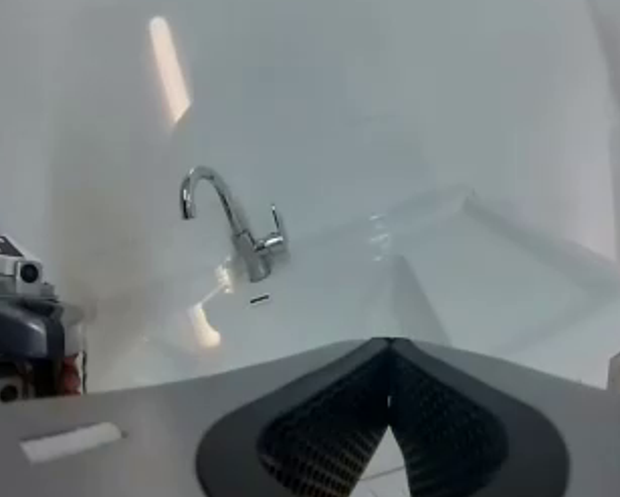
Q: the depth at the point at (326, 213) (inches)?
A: 27.7 in.
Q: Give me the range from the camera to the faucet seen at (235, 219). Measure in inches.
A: 26.4 in.
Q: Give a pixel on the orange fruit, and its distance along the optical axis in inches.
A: Not in the image.
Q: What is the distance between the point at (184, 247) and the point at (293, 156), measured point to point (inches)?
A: 13.7 in.
